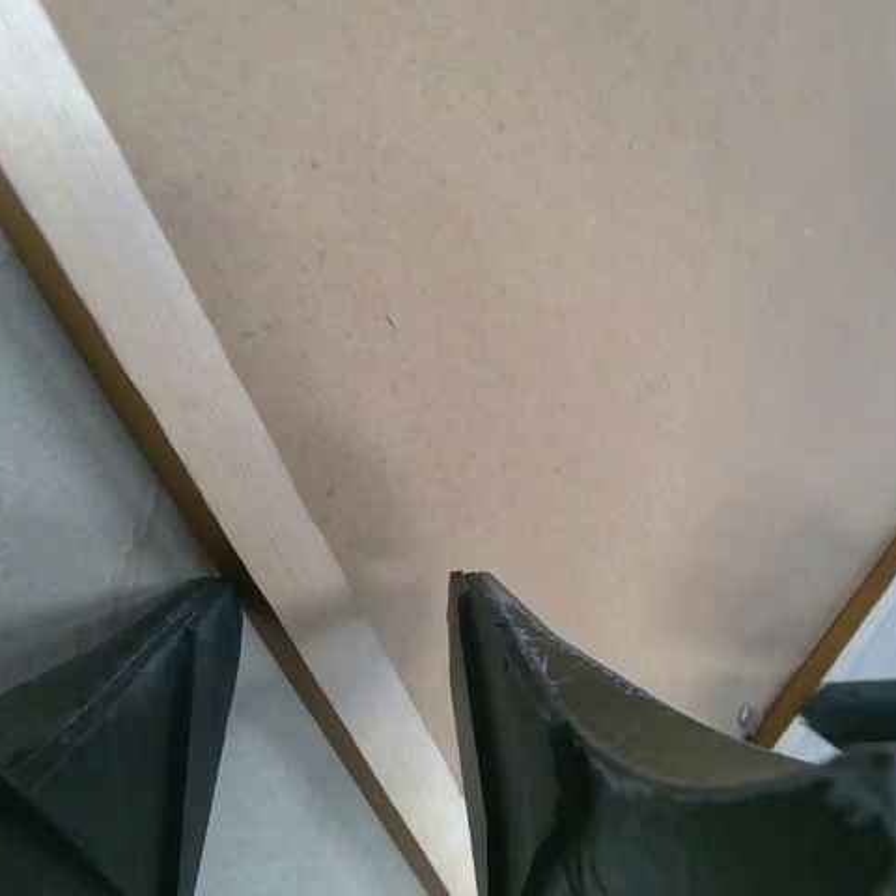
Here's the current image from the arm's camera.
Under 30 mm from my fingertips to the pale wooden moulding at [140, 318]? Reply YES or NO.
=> NO
